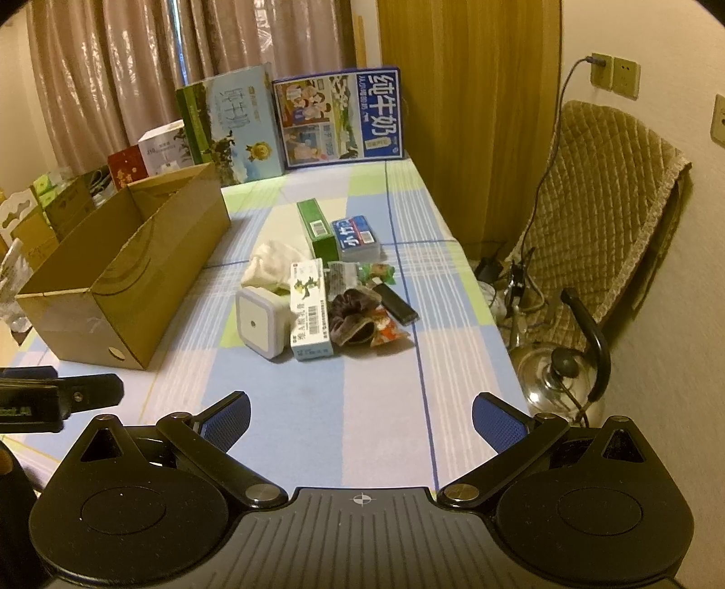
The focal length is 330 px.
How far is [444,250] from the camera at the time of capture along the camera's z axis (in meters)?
0.47

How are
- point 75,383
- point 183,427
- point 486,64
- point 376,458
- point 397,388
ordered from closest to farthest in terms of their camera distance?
point 183,427 → point 75,383 → point 376,458 → point 397,388 → point 486,64

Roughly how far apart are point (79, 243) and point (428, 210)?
1.971ft

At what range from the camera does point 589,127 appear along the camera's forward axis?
0.56m

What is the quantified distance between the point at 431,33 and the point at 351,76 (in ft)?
0.82

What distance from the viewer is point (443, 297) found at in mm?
399

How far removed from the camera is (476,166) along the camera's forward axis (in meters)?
0.86

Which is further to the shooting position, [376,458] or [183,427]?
[376,458]

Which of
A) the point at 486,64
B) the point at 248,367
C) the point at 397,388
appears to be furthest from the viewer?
the point at 486,64

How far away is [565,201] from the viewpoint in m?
0.71

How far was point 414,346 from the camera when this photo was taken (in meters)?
0.35

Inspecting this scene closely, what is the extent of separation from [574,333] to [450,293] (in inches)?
20.61

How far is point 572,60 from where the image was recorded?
0.57 meters

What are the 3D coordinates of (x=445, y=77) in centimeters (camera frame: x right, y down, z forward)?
(21.0, -58.6, 67.7)

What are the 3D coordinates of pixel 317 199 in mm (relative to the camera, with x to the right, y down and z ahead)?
(-81, -217, 618)

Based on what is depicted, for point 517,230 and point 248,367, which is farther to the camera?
point 517,230

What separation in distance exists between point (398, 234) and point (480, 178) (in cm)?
54.3

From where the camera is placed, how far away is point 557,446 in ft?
0.23

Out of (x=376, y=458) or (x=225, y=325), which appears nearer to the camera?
(x=376, y=458)

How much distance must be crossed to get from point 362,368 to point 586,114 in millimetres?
771

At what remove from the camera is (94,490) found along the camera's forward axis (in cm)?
4.5

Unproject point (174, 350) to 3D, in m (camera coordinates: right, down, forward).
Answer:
(-0.229, 0.046, 0.372)

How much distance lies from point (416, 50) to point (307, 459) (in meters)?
0.85
